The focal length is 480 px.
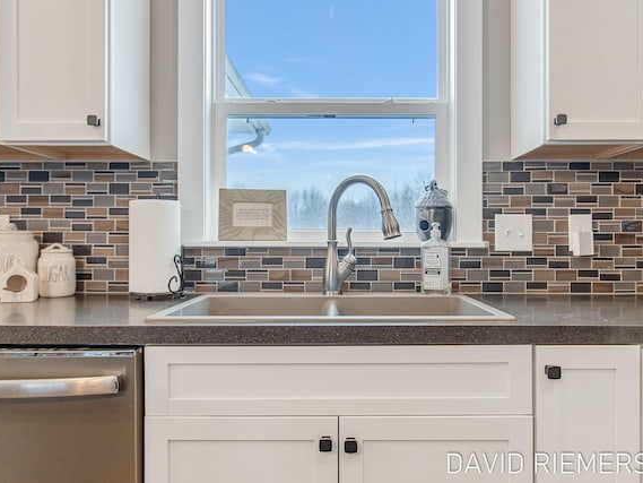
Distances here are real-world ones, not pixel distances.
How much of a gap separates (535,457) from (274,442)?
596 millimetres

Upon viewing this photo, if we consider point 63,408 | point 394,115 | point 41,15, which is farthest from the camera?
point 394,115

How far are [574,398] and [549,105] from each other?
824 mm

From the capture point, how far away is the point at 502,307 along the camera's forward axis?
4.50 ft

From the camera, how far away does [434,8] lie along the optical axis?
1.82 metres

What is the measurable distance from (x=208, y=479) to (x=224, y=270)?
747 mm

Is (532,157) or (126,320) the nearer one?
(126,320)

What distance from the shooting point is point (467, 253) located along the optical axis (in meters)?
1.68

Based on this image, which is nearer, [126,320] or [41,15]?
[126,320]

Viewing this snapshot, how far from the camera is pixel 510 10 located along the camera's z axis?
169 cm

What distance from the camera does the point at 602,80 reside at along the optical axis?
1.38 m

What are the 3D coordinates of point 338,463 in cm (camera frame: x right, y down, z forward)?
(4, 50, 109)

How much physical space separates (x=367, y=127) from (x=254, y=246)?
2.04 feet

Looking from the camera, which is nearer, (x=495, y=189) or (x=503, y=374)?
(x=503, y=374)

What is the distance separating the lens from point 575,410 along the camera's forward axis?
1076 millimetres

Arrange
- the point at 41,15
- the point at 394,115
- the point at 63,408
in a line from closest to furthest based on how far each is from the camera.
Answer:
the point at 63,408, the point at 41,15, the point at 394,115

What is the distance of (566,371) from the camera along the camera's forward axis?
42.3 inches

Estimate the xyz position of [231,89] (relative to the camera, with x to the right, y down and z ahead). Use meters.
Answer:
(-0.35, -0.58, 1.85)

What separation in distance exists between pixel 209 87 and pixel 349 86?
0.53 metres

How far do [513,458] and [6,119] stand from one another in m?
1.65

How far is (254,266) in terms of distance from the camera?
1698 millimetres

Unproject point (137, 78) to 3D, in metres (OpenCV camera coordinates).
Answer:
(-0.62, -0.55, 1.63)

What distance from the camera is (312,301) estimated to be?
160 centimetres
